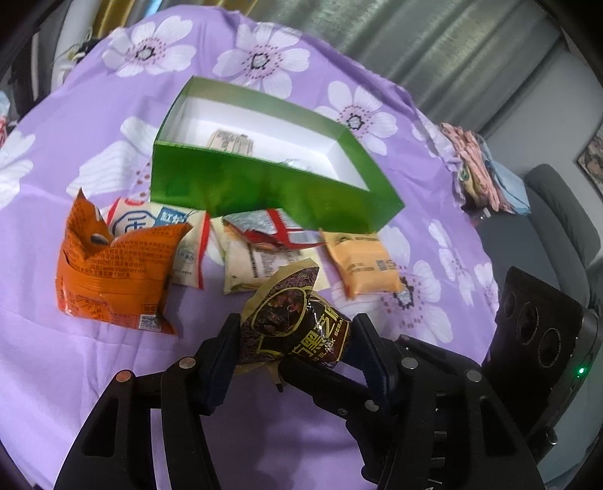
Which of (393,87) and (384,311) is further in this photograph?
(393,87)

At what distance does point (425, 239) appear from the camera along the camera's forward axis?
0.42 meters

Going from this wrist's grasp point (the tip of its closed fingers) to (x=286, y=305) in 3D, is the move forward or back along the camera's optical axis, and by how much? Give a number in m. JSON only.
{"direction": "back", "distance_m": 0.030}

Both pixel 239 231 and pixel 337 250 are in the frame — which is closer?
pixel 239 231

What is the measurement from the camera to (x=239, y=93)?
0.26 meters

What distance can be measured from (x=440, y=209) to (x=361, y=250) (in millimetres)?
599

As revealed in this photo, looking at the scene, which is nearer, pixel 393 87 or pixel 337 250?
pixel 337 250

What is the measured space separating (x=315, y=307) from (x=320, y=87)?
1.919 ft

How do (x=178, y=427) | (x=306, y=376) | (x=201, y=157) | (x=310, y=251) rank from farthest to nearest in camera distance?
(x=310, y=251) → (x=201, y=157) → (x=306, y=376) → (x=178, y=427)

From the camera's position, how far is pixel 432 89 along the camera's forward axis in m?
0.81

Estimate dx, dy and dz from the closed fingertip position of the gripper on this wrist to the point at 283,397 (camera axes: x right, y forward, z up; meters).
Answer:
(-0.011, 0.007, -0.061)

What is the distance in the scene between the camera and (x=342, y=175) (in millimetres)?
363

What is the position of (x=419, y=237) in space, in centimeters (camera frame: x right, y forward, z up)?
(23.4, 40.8, 3.9)

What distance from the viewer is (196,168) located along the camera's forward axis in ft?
0.50

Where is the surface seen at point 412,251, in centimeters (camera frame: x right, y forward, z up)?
(19.1, 36.0, 1.1)

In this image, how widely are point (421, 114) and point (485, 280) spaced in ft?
1.90

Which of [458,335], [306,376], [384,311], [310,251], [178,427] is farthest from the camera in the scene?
[458,335]

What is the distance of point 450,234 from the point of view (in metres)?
0.61

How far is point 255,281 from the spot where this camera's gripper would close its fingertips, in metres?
0.05

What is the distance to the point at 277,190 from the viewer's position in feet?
0.64

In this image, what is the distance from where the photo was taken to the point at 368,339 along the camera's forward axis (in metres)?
0.10

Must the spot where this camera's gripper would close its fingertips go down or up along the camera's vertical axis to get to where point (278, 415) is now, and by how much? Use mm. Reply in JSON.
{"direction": "down", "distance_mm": 70}

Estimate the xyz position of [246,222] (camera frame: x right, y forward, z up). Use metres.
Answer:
(-0.038, 0.163, 0.025)

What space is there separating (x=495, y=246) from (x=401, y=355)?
86.2 centimetres

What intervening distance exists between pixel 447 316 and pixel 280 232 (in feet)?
1.01

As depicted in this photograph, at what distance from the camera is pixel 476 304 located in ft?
1.43

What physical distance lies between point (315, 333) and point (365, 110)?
0.63 meters
